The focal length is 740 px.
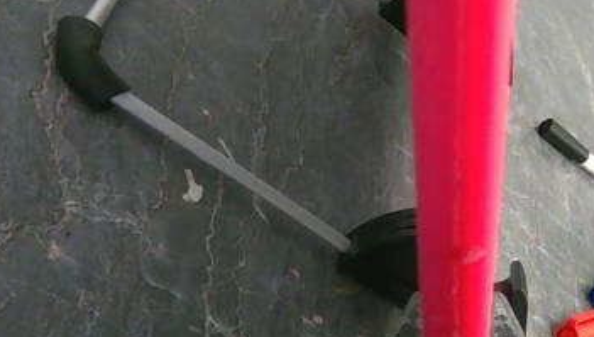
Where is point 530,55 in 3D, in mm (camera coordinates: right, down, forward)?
(157, -77, 480)

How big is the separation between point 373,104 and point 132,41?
4.23 inches

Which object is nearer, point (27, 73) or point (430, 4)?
point (430, 4)

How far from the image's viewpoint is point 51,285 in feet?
0.578

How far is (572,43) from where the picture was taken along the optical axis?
22.42 inches

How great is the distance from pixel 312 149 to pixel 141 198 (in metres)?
0.076

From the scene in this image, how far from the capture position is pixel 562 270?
348 mm

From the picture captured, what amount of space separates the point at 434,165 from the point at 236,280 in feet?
0.516

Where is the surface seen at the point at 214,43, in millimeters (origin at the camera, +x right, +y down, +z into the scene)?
(-26, -41, 259)

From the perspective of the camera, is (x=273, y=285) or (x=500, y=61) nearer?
(x=500, y=61)

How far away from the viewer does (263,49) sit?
275mm

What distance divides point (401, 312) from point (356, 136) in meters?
0.074

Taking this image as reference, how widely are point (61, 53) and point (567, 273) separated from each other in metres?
0.253

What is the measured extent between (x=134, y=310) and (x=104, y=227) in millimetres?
22

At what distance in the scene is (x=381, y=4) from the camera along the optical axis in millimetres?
358

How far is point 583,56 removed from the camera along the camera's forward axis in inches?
22.39

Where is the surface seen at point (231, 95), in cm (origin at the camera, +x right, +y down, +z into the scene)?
(-2.0, -2.3, 25.1)

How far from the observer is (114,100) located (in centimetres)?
21.4

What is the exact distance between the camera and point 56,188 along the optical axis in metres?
0.191

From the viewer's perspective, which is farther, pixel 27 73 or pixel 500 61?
pixel 27 73

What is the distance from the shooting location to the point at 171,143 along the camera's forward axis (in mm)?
222
